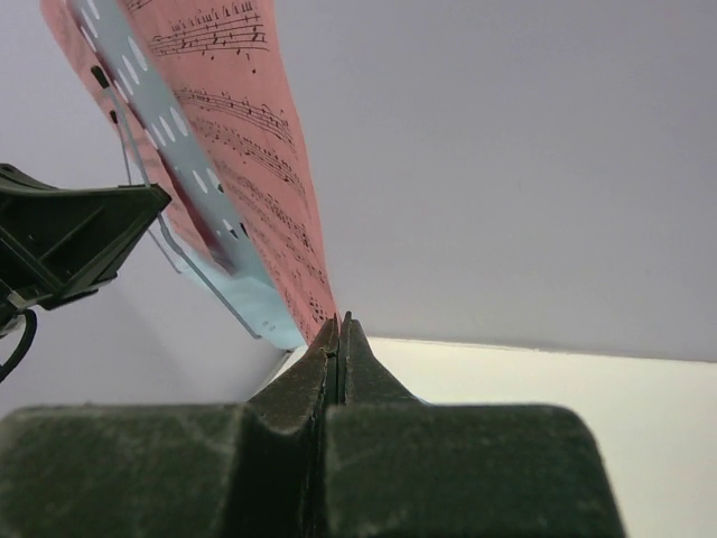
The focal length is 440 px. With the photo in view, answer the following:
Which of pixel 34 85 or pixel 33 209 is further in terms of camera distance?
pixel 34 85

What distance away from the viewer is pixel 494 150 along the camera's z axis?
24.41 inches

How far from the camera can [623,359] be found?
0.719m

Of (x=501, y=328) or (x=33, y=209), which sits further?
(x=501, y=328)

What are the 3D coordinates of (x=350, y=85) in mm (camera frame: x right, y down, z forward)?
(-17, -280, 662)

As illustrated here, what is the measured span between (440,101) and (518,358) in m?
0.475

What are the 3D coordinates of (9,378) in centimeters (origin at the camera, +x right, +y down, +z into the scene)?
(-54.4, 16.5, 67.1)

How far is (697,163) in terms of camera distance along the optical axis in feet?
1.706

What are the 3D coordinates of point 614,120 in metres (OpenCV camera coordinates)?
(0.308, -0.184, 0.530)

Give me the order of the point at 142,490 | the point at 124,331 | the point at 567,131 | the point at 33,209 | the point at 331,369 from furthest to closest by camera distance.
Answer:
1. the point at 124,331
2. the point at 567,131
3. the point at 33,209
4. the point at 331,369
5. the point at 142,490

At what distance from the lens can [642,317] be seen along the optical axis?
2.198ft

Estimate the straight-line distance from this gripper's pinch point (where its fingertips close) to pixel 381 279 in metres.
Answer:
0.744

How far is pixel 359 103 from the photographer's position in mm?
673

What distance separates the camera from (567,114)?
54.9cm

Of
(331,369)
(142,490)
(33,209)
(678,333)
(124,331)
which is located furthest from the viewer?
(124,331)

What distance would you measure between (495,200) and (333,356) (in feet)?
2.007

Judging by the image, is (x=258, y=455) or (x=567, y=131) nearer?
(x=258, y=455)

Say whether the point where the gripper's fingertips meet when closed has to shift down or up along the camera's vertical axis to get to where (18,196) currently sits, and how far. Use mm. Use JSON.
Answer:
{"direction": "up", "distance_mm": 64}

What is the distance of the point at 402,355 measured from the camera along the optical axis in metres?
0.928

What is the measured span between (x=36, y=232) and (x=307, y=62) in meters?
0.516

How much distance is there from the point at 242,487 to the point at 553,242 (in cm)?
69.9

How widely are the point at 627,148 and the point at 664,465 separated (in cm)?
40.9

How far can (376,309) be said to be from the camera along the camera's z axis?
0.956 metres

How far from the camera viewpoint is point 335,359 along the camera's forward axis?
10.6 centimetres

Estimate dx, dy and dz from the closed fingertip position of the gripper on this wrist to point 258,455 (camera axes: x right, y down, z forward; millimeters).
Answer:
(-4, -2, -107)

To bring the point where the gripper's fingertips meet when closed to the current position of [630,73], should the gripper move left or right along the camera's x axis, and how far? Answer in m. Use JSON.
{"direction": "right", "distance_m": 0.311}

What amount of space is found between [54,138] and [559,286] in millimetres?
859
